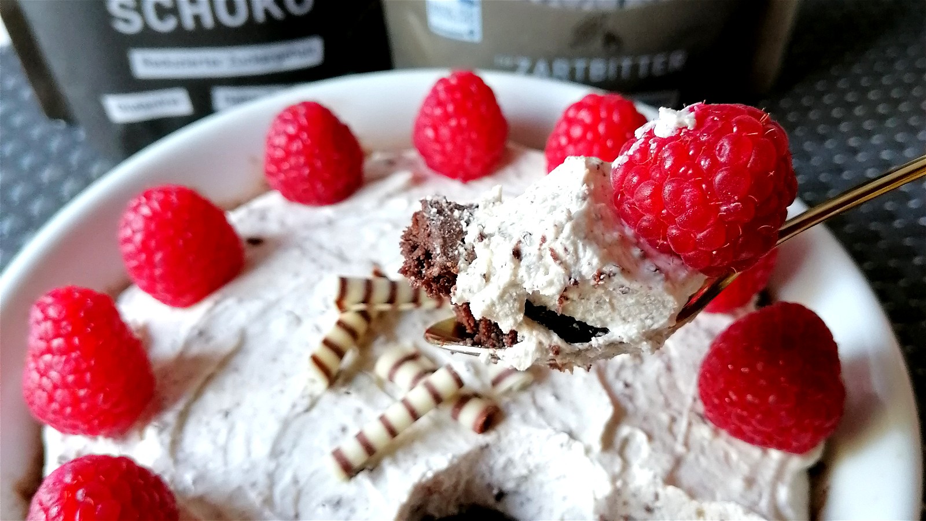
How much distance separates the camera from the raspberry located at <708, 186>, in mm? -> roughly 125 mm
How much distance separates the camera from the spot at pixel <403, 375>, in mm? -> roughly 174 mm
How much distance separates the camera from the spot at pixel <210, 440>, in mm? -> roughly 170 mm
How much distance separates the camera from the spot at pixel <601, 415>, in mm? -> roughly 170 mm
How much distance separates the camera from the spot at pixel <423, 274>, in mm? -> roughly 142 mm
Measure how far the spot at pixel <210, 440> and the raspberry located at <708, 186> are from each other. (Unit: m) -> roughly 0.094 m
